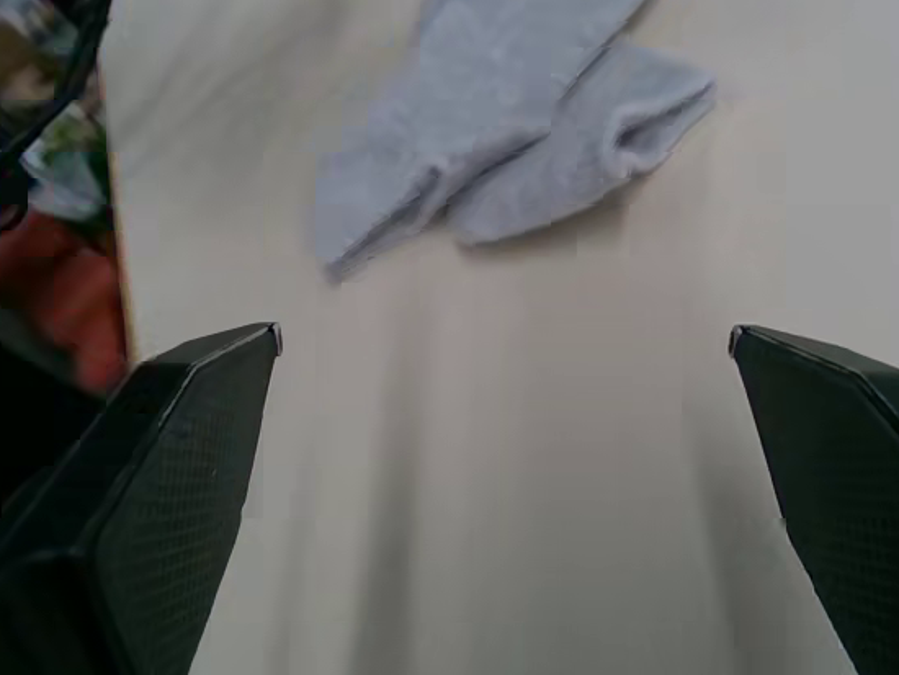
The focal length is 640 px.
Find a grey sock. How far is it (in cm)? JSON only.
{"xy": [620, 126], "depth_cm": 17.7}
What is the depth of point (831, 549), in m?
0.076
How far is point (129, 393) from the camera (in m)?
0.071
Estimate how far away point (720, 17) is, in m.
0.206
